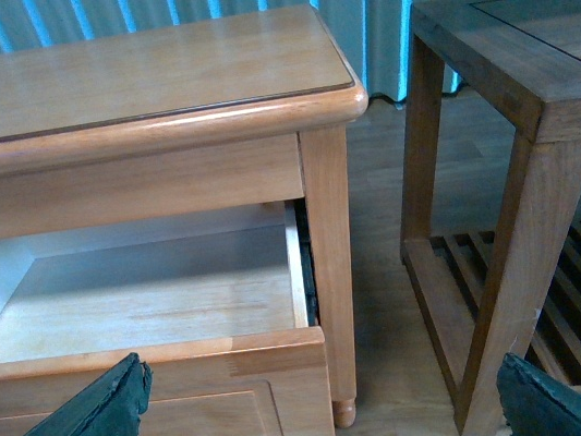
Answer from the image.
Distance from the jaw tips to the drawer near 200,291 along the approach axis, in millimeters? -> Roughly 315 millimeters.
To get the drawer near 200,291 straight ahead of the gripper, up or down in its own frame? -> Down.
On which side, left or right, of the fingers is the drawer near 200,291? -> Left.
